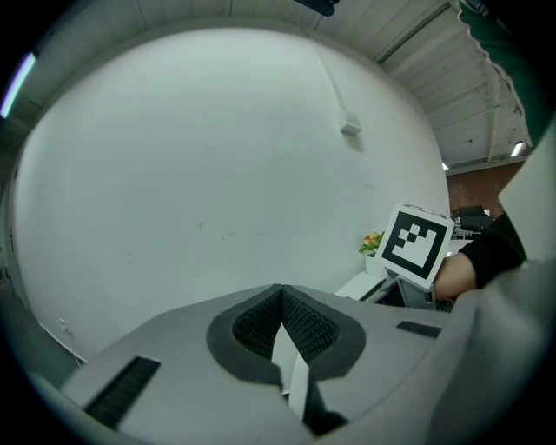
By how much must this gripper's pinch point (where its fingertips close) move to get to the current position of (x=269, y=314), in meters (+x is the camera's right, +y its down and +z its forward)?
(-0.015, 0.016, -0.026)

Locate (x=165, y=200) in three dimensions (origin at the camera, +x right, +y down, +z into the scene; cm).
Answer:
(-30.3, -5.4, 28.3)

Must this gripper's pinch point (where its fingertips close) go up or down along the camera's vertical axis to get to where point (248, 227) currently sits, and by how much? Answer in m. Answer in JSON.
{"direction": "up", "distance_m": 0.035}

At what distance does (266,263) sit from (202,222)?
200 millimetres

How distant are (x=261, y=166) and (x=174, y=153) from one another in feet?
0.833

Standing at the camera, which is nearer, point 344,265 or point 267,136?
point 267,136

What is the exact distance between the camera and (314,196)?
39.1 cm

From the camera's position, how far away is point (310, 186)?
387 mm

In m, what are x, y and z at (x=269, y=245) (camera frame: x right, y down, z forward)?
(-0.027, 0.068, 0.353)

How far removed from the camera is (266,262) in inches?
13.74

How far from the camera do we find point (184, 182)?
297mm

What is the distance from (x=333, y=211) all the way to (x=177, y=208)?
0.454 metres

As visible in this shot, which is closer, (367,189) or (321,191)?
(321,191)

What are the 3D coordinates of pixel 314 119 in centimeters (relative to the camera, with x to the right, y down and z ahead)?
(12.8, -36.5, 39.7)

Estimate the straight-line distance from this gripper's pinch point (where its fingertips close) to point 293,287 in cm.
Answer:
1.0

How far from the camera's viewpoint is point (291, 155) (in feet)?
1.223

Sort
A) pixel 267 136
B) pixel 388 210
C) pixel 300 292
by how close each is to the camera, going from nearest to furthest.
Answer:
pixel 300 292, pixel 267 136, pixel 388 210

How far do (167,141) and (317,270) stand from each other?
23.68 inches

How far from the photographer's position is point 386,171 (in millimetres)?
493

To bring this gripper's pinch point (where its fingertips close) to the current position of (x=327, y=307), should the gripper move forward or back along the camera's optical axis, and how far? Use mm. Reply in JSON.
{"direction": "back", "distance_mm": 40}

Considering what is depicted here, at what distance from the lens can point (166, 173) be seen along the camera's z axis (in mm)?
282

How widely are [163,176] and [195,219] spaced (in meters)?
0.156

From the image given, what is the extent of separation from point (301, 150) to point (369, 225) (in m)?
0.376

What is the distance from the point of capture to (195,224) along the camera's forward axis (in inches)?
11.98

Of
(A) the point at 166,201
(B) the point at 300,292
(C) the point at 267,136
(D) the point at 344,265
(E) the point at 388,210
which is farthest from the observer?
(E) the point at 388,210

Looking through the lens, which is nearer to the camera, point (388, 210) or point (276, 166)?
point (276, 166)

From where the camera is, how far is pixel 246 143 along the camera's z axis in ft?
1.111
